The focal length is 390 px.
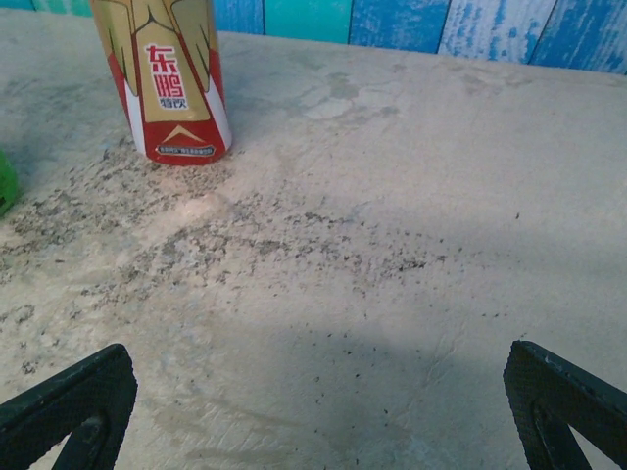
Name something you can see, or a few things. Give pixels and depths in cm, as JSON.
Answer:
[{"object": "green bottle", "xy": [4, 182], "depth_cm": 23.1}, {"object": "red label", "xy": [170, 93], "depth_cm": 22.4}]

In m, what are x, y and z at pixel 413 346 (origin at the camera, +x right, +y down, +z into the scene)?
(0.049, 0.055, 0.187)

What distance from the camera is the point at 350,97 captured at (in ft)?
1.095

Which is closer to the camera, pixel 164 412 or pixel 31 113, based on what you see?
pixel 164 412

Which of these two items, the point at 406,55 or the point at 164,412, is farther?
the point at 406,55

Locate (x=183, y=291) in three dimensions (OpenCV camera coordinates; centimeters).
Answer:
(-6.9, 3.1, 20.3)

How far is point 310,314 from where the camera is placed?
7.73 inches

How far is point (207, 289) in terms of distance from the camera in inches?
8.06

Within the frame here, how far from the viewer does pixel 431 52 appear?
40.9 cm

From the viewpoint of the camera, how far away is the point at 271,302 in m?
0.200

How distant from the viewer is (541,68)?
0.383 metres

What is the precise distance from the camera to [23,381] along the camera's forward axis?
0.171 m

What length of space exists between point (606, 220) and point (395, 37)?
0.907 feet

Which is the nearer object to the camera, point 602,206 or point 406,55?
point 602,206

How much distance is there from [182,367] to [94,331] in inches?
1.98

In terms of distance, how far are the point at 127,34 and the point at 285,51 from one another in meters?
0.218

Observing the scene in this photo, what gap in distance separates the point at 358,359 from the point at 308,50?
324mm

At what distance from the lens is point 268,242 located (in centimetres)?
22.6
